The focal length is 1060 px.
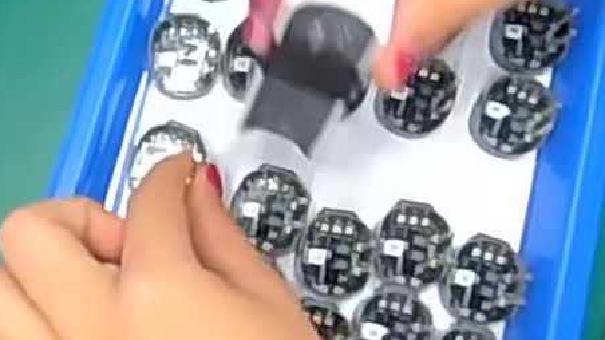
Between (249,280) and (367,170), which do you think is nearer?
(249,280)

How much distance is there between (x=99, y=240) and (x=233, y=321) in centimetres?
5.5

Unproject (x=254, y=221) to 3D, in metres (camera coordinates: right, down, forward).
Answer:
(-0.016, 0.017, 0.356)

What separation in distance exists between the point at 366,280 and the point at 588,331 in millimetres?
82

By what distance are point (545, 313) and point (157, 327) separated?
15.4cm

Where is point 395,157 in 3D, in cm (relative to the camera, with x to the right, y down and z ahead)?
(3.2, -0.5, 37.6)

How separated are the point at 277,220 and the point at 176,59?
6.5 cm

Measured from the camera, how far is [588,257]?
383 millimetres

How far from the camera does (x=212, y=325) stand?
0.278 m

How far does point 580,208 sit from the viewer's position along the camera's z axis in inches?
15.15

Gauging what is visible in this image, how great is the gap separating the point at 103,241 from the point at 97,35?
0.097 metres

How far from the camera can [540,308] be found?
0.372 m

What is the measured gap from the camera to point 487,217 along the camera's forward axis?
0.369m

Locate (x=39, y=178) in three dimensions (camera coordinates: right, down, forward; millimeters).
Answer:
(-96, 3, 380)

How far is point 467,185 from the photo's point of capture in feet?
1.228

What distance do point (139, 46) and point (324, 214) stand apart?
8.9 centimetres

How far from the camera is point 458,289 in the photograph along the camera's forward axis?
361mm

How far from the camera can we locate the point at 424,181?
1.228 ft

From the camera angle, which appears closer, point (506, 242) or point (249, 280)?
point (249, 280)

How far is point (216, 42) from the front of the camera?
14.35 inches
